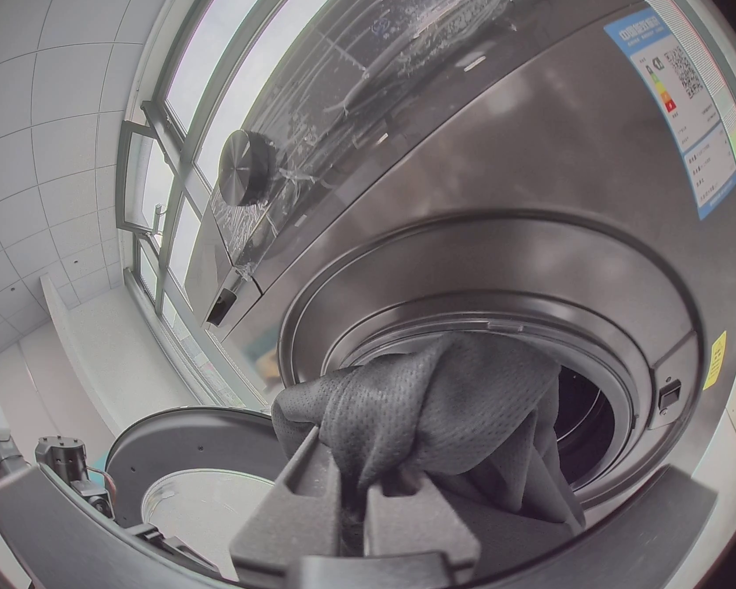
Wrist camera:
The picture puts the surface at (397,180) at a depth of 11.6 cm.
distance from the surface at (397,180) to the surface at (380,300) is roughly 8.5 cm
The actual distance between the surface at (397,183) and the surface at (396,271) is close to 5.6 cm.
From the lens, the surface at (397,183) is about 11.7 cm away.
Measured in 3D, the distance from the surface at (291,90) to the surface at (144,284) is 446.9 cm.
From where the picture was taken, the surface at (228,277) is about 21.0 cm away.
